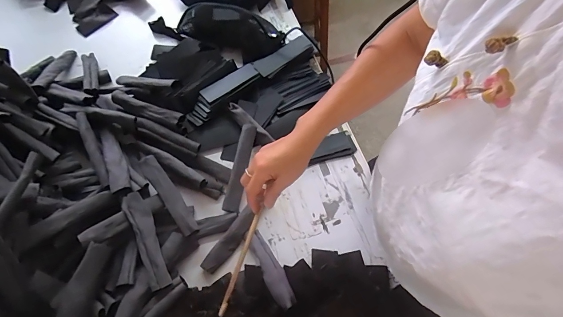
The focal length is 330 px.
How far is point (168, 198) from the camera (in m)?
0.642
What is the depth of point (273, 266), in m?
0.570
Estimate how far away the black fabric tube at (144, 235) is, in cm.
59.6
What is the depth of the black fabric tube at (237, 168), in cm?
69.9
